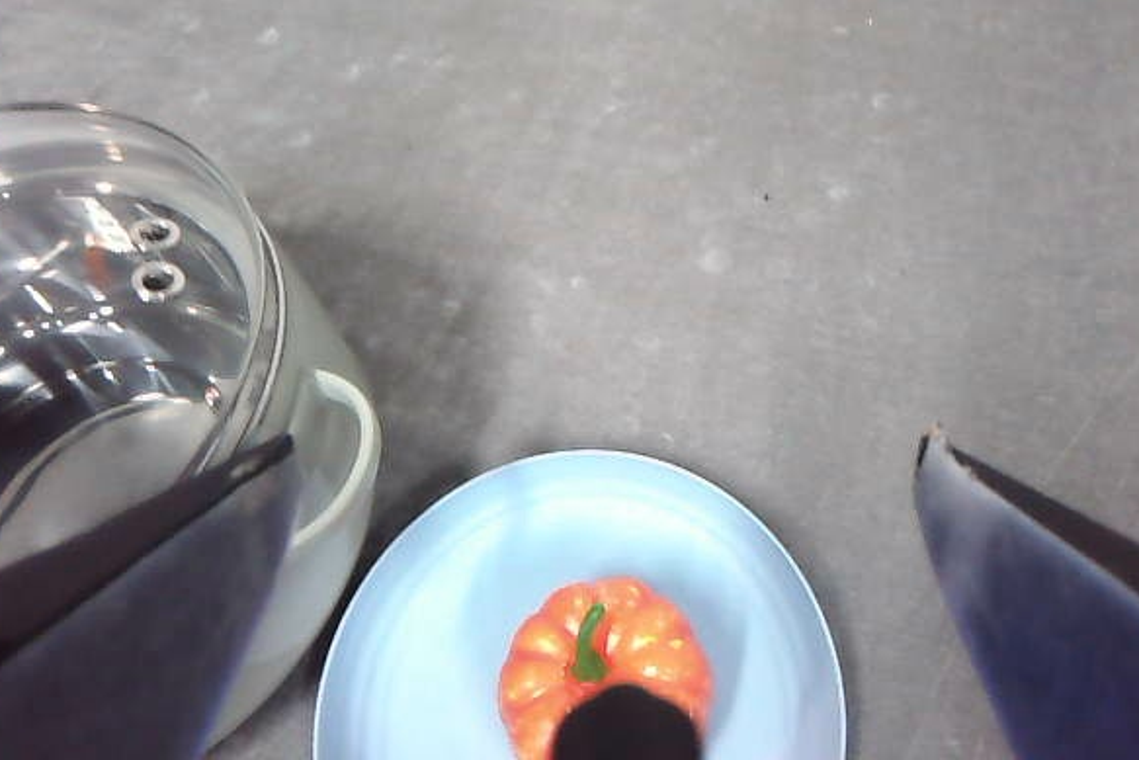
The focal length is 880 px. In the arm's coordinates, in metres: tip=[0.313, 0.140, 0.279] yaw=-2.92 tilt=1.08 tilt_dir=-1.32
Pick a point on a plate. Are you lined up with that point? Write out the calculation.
Plate: pixel (501, 587)
Spot straight below the gripper: below the image
Offset right in the image ≈ -0.056 m
Offset up in the image ≈ 0.081 m
Image right, in the arm's axes = (cos(yaw), sin(yaw)) = (cos(-2.92), sin(-2.92)) = (-0.976, -0.220)
Image up, in the arm's axes = (-sin(yaw), cos(yaw)) = (0.220, -0.976)
Move = offset right × image right + offset up × image up = -0.056 × (-0.976, -0.220) + 0.081 × (0.220, -0.976) = (0.072, -0.067) m
Target = tip + move = (0.313, 0.140) + (0.072, -0.067) = (0.385, 0.073) m
Length of the move = √(0.072² + (-0.067)²) = 0.098 m
Lined up (within 0.02 m)? 0.098 ≥ 0.02, so no
